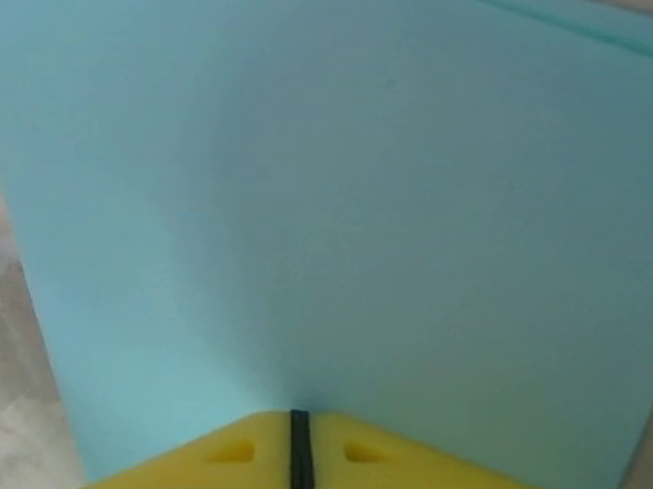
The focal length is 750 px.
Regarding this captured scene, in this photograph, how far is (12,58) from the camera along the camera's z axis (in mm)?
95

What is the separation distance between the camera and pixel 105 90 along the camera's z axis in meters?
0.086

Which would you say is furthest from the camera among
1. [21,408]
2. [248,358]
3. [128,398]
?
[21,408]

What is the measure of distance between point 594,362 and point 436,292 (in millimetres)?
14

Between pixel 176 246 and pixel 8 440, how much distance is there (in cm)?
16.5

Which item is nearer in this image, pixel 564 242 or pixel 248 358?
pixel 564 242

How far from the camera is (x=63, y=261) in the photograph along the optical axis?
0.384ft

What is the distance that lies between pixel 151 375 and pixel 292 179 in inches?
2.42

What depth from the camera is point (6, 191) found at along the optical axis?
0.117 m

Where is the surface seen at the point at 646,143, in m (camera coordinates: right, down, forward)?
(0.020, -0.007, 0.048)

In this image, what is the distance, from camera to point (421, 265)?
0.068 metres

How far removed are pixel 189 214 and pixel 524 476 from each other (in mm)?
46

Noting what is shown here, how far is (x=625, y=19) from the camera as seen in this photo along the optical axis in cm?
4.5

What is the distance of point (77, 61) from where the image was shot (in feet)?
0.283

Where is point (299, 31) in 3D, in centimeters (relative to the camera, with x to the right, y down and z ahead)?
(-0.2, -1.8, 6.3)

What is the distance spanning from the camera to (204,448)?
0.262 ft

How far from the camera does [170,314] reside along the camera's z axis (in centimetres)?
10.6

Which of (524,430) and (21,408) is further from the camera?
(21,408)

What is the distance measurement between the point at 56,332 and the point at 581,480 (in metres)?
0.098

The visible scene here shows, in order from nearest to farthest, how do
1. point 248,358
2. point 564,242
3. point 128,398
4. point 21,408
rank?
point 564,242, point 248,358, point 128,398, point 21,408

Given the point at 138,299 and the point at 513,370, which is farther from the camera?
the point at 138,299

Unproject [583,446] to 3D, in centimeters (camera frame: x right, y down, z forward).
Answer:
(2.2, 1.7, 6.6)
